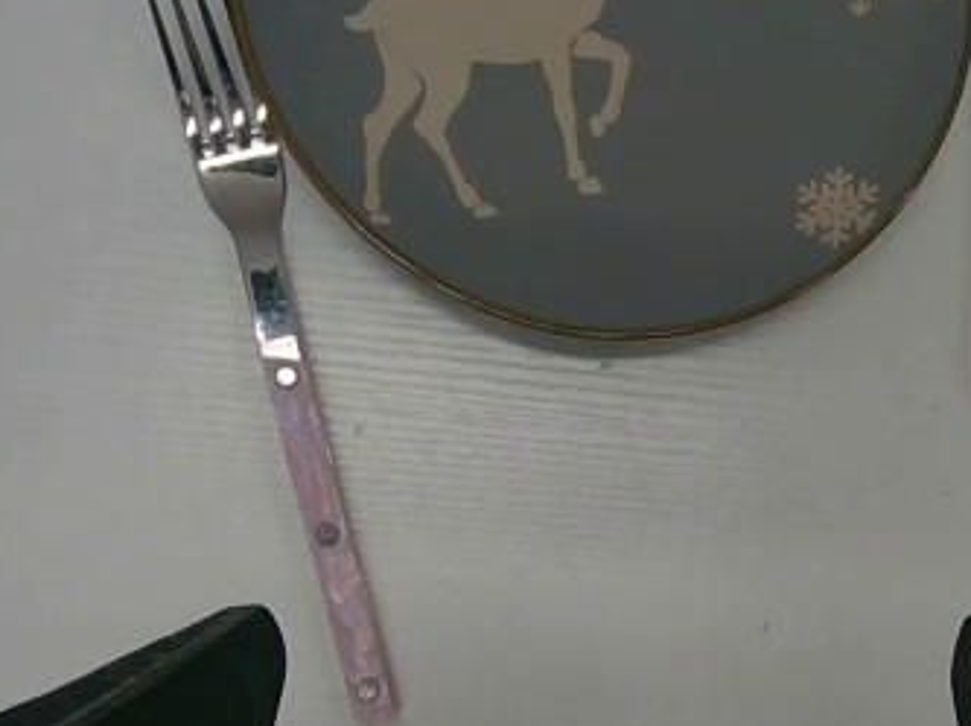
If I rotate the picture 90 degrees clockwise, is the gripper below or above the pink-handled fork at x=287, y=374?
below
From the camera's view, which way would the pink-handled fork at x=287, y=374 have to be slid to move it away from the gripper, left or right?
left
